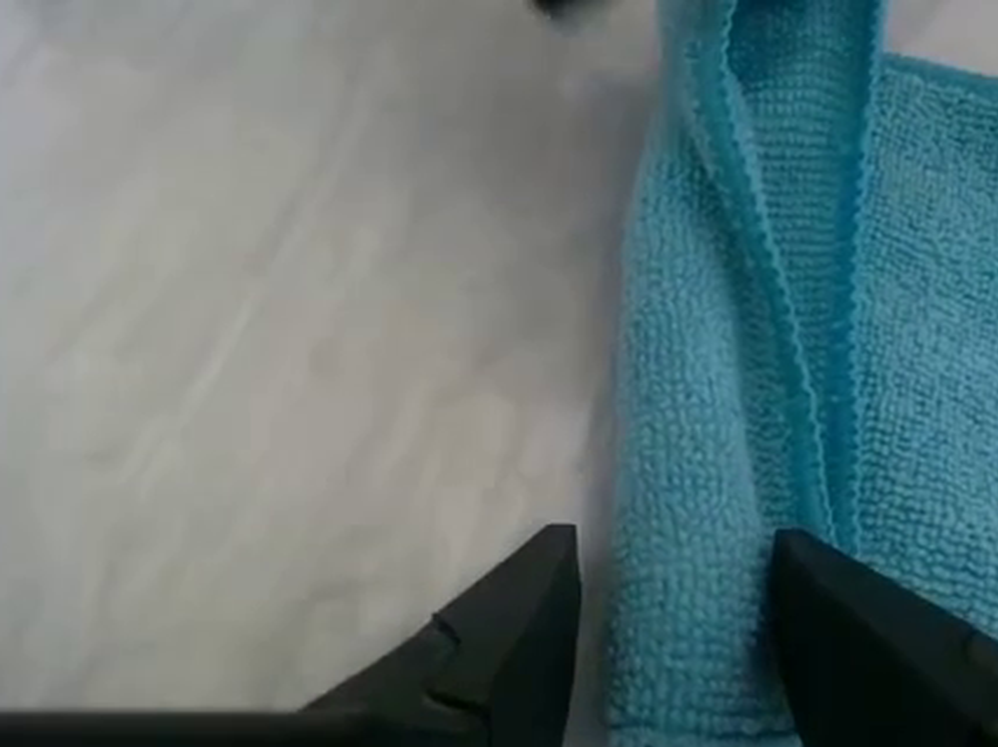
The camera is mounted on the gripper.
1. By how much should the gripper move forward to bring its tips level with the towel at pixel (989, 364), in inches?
1.3 inches more.
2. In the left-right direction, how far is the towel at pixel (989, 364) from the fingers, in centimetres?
5.7 centimetres right, more or less.
